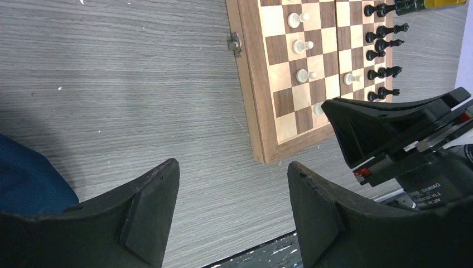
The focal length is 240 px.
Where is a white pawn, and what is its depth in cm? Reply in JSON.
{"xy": [303, 75], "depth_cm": 29.5}
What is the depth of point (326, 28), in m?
0.306
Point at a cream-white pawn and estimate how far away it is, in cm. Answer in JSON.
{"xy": [301, 46], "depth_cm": 28.3}
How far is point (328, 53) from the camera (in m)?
0.316
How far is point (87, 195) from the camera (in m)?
0.219
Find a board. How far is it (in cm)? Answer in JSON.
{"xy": [286, 128], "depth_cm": 29.9}
